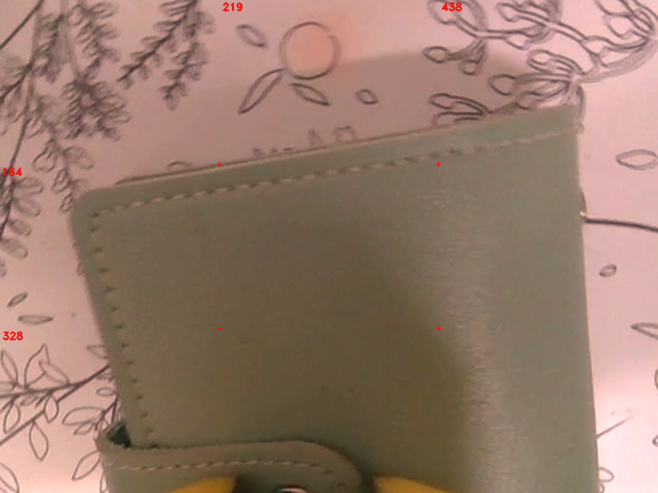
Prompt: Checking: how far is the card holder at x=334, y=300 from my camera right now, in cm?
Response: Approx. 8.2 centimeters.

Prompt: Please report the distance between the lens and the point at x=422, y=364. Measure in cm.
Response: Approx. 8.4 centimeters.

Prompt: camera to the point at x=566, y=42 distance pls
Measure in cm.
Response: Approx. 10.2 centimeters.

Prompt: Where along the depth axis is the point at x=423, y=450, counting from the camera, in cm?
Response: Approx. 8.6 centimeters.

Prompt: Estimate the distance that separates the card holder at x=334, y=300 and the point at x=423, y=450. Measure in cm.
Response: Approx. 2.6 centimeters.

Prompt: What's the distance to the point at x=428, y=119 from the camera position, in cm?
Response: Approx. 10.2 centimeters.

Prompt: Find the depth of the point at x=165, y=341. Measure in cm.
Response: Approx. 8.4 centimeters.

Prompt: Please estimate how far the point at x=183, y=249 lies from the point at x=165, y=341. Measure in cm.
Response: Approx. 1.4 centimeters.

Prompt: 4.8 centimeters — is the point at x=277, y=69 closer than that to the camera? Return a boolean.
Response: False

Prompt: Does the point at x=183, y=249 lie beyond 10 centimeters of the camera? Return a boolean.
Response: False

